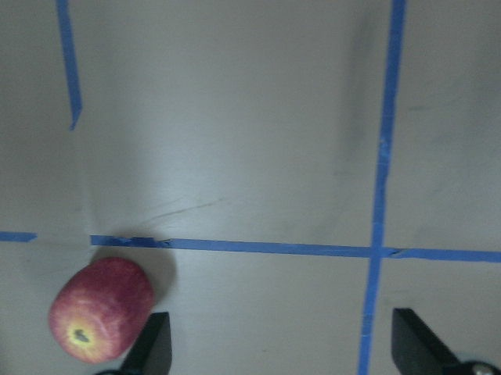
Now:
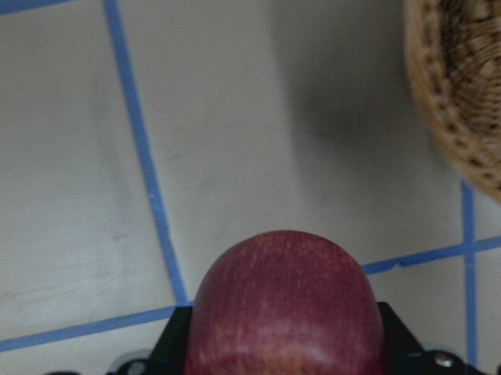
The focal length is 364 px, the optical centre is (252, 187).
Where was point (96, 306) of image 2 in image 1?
[298, 231]
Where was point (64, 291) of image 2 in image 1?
[274, 211]
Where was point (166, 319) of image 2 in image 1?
[356, 257]
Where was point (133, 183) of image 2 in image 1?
[369, 125]
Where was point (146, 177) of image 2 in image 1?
[384, 122]
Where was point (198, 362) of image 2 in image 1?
moved
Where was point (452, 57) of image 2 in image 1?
out of view
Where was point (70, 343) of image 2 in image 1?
[264, 258]
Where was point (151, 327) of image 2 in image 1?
[340, 261]
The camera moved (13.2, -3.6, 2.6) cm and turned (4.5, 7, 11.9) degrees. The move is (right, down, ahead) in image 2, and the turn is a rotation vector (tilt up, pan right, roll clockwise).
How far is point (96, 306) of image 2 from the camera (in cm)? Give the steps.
Same point in image 1: (298, 231)
Lens distortion: small
Corrected for the turn = (298, 231) rotated by (-4.5, -7, -11.9) degrees = (265, 254)
Shift in x = 265 − 96 = 169 px
Pixels from centre = 265 − 252 = 13 px
Depth = (focal length × move right − pixels from centre × move ahead) ÷ shift = (364 × 13.2 − 13 × 2.6) ÷ 169 = (4804.8 − 33.8) ÷ 169 = 4771 ÷ 169 = 28.2 cm
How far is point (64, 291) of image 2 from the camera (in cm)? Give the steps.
Same point in image 1: (274, 211)
Lens distortion: small
Corrected for the turn = (274, 211) rotated by (-4.5, -7, -11.9) degrees = (237, 239)
Shift in x = 237 − 64 = 173 px
Pixels from centre = 237 − 252 = -15 px
Depth = (focal length × move right − pixels from centre × move ahead) ÷ shift = (364 × 13.2 − (-15) × 2.6) ÷ 173 = (4804.8 − (-39)) ÷ 173 = 4843.8 ÷ 173 = 28.0 cm
